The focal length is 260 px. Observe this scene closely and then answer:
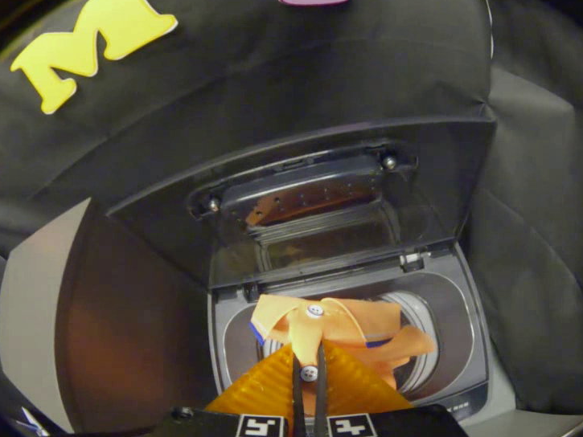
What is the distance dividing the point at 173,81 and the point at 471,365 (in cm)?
69.9

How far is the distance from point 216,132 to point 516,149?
25.75 inches

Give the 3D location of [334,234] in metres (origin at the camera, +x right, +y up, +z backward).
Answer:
(0.042, -0.018, -0.256)

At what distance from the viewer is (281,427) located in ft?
0.173

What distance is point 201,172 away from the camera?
180 millimetres

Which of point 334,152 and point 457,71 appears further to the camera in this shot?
point 457,71

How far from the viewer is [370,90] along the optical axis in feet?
1.660

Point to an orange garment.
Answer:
(345, 328)

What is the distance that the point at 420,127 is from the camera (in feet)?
0.543

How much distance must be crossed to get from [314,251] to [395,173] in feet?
0.433

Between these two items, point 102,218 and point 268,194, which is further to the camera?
point 102,218

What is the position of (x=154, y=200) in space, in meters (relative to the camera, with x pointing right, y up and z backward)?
(-0.111, 0.020, -0.194)

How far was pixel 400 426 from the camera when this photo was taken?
0.047 meters

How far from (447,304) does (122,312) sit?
0.406 metres

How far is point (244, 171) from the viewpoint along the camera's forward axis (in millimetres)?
186

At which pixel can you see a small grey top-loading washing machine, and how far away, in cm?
[465, 328], 24.7 cm

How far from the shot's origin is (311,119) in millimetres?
557

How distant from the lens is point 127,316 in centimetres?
25.3

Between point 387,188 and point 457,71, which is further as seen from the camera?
point 457,71
